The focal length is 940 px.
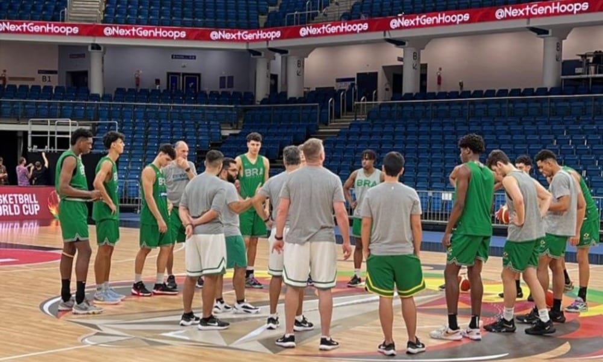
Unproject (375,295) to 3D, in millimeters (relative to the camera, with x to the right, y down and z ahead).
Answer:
(948, 1454, 11898)

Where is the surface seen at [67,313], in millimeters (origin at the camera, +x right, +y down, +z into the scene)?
(-2601, 1470, 10383)

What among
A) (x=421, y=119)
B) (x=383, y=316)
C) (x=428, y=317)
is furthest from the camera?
(x=421, y=119)

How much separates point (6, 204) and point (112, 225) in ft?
46.7

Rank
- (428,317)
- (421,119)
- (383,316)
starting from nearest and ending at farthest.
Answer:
1. (383,316)
2. (428,317)
3. (421,119)

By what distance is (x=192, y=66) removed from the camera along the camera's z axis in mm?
39000

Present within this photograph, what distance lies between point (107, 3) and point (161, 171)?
2483 centimetres

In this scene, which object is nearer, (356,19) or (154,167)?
(154,167)

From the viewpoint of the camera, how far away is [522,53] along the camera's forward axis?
32.7 meters

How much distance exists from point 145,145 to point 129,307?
19.4 m

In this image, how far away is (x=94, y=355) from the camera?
8273 mm

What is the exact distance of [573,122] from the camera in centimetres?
2488

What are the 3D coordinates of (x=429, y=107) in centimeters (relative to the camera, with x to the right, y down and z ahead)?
(389, -223, 2842)

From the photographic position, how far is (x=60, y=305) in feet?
34.9

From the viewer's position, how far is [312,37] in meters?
32.7

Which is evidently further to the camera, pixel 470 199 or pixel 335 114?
pixel 335 114

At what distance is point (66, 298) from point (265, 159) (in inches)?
124

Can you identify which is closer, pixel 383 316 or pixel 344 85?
pixel 383 316

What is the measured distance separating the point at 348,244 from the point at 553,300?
3.07 meters

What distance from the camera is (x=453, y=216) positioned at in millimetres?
9086

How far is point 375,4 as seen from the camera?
107 feet

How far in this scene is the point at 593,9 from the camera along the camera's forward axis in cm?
2608

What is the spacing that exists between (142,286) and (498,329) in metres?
4.60
